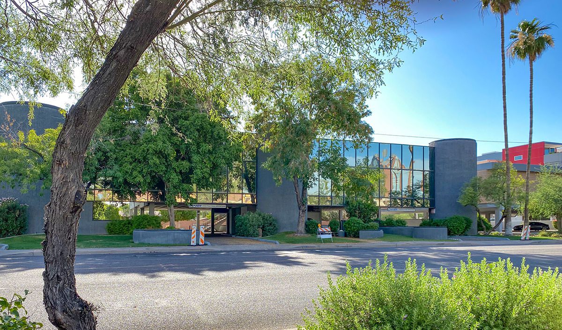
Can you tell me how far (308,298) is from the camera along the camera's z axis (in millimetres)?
8219

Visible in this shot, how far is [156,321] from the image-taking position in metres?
6.43

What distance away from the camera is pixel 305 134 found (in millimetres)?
23422

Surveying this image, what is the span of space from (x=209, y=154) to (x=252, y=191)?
22.0 feet

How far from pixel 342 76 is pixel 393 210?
31441mm

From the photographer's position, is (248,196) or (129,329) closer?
(129,329)

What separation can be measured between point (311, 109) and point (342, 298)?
66.1 ft

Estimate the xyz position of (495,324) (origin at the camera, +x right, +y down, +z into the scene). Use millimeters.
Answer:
(1980, 1470, 3773)

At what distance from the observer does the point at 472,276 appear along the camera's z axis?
14.6ft

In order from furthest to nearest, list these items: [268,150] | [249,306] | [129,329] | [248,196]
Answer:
[248,196]
[268,150]
[249,306]
[129,329]

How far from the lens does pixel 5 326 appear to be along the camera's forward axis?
125 inches

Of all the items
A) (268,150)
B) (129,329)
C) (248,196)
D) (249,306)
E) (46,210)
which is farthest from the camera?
(248,196)

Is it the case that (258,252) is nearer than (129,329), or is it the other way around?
(129,329)

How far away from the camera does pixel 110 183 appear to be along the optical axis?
27.8 meters

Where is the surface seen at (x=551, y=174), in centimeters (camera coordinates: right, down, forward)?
(2592, 92, 3916)

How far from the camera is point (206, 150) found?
2573cm

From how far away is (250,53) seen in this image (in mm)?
8023

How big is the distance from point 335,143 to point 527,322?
24562 mm

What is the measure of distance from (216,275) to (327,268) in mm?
3420

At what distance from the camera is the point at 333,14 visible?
6.62 meters

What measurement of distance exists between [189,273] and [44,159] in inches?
648

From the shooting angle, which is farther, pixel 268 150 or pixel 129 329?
pixel 268 150

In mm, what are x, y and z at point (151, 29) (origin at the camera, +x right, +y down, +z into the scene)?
(-1325, -1382, 4172)
